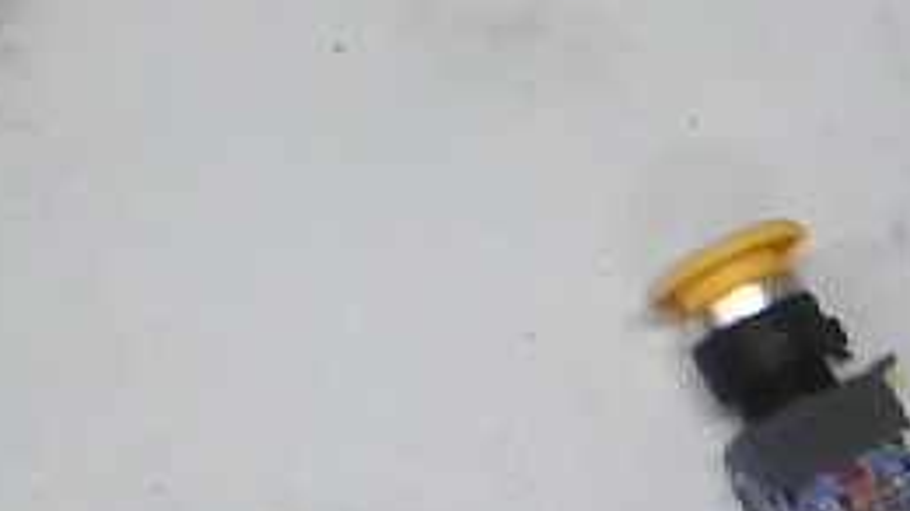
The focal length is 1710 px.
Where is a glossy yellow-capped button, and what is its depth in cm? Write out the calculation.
Pixel: (757, 250)
Endpoints: (649, 300), (806, 231)
Span in the image = √((806 - 649)² + (300 - 231)²) = 171 px
Actual span ≈ 3.7 cm
Depth = focal length × actual span / span in the image = 1710 × 3.7 / 171 = 37.0 cm
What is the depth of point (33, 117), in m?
0.401
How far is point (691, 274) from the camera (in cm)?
36.1
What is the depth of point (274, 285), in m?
0.384
